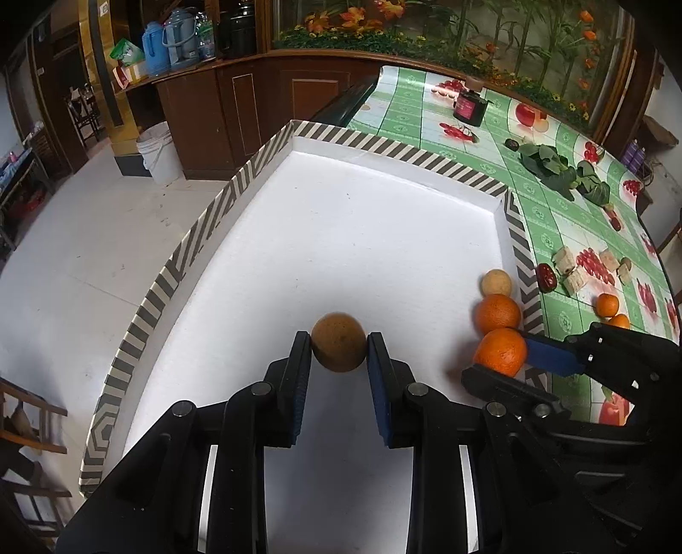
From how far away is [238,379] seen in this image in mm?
130

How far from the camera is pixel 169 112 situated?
3.293ft

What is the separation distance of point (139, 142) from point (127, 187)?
43.4cm

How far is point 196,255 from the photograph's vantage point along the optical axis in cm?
14.6

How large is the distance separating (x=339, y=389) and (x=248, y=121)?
1.448 m

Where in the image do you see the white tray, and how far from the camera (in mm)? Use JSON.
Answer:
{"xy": [341, 221], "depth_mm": 199}

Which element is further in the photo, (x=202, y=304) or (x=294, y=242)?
(x=294, y=242)

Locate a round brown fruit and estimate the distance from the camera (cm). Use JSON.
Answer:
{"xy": [339, 347], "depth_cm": 10.9}

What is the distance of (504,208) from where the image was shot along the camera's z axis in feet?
0.696

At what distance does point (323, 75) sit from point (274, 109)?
0.330 meters

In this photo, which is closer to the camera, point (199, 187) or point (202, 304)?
point (202, 304)

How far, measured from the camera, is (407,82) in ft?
1.434

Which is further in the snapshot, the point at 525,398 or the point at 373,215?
the point at 373,215

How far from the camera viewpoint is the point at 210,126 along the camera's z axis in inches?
43.17

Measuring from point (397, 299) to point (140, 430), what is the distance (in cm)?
18.3

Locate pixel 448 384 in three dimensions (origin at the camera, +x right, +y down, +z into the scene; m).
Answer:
(0.066, 0.063, 0.139)

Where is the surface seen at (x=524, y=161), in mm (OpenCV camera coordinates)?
(299, -188, 312)

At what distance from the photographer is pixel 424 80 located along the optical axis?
0.426 metres

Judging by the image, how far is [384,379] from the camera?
8.6 cm
